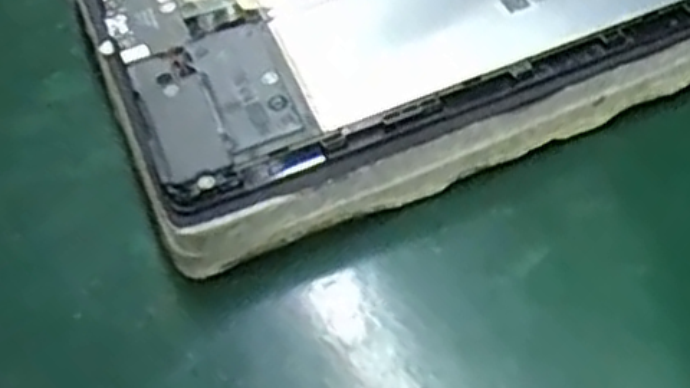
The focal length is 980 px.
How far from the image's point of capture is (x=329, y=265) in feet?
0.935

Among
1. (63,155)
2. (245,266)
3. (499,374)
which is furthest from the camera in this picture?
(63,155)

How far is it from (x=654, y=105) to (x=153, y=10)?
16.1 centimetres

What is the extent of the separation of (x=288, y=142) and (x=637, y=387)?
0.114 metres

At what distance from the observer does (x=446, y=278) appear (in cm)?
27.5

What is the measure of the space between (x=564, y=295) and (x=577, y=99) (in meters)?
0.061

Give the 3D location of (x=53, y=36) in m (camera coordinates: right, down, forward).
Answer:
(-0.099, -0.054, 0.347)

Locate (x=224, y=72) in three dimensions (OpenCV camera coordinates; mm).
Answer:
(-35, -36, 294)

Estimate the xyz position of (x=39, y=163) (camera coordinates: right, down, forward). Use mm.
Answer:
(-94, -10, 320)

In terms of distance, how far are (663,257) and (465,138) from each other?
6.6 centimetres

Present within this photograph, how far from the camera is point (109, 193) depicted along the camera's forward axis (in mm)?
307

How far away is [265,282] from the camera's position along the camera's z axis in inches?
11.22

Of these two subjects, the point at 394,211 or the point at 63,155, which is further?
the point at 63,155

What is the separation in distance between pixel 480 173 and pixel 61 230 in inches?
4.91

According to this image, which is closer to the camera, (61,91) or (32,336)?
(32,336)

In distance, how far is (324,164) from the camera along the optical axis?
0.894ft

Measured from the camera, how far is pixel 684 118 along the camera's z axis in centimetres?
30.4

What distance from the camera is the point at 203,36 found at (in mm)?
304

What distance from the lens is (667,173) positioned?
292 millimetres

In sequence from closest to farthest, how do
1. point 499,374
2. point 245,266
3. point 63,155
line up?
point 499,374
point 245,266
point 63,155

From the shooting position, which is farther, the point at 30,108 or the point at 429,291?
the point at 30,108

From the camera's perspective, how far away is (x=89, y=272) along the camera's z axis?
0.966 ft

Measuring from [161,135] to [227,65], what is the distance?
30 mm
